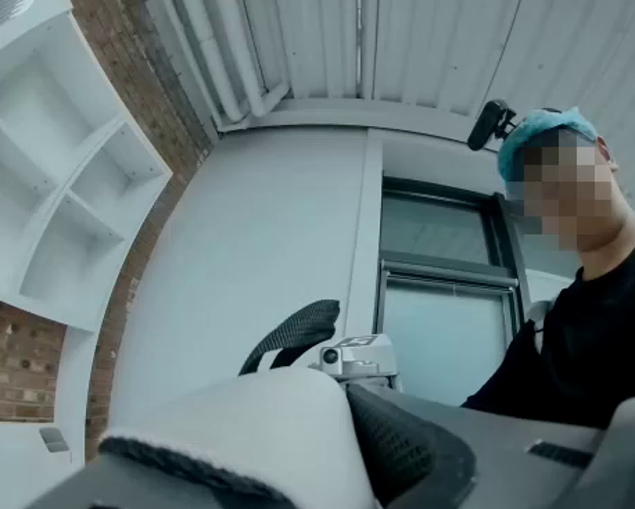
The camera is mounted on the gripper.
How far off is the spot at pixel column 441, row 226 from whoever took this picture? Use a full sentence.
From the viewpoint of this photo, the spot at pixel column 441, row 226 is 135.6 cm away.
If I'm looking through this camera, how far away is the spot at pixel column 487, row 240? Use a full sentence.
The distance between the lens and the spot at pixel column 487, row 240 is 127.6 cm.
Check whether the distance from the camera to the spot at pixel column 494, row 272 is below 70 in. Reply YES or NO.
YES
